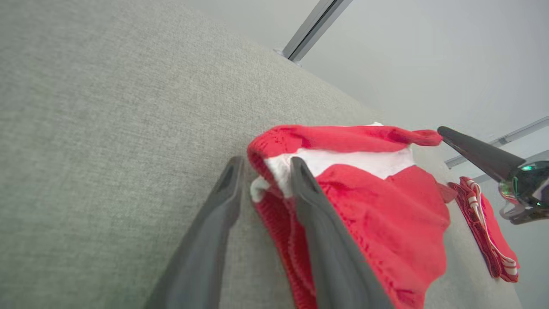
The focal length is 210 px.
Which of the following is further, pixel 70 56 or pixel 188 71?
pixel 188 71

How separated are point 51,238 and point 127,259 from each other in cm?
3.0

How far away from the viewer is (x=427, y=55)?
2.036 feet

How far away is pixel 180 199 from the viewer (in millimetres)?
114

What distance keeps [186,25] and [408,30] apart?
606 millimetres

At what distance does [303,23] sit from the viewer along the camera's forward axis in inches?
21.18

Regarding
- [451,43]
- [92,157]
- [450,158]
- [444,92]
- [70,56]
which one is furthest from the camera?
[450,158]

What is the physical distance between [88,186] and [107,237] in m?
0.03

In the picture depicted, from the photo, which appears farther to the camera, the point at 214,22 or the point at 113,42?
the point at 214,22

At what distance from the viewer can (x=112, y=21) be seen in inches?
6.11

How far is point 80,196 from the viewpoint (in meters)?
0.09

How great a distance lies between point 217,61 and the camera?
0.20m

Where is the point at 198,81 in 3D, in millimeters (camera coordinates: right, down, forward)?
(-60, -52, 168)

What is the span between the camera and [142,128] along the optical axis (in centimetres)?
12.2

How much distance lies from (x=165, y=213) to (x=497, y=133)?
1.38 metres

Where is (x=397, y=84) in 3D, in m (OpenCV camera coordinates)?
(0.417, -0.207, 0.708)

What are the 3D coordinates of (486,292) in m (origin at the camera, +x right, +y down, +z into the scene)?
(0.283, 0.195, 0.261)

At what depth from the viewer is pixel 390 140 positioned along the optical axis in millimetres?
254

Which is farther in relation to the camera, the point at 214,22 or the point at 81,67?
the point at 214,22

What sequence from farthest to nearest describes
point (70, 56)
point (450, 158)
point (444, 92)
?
point (450, 158), point (444, 92), point (70, 56)

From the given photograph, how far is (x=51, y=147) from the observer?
9.4 cm

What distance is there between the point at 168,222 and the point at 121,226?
20mm

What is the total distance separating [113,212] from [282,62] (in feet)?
0.78
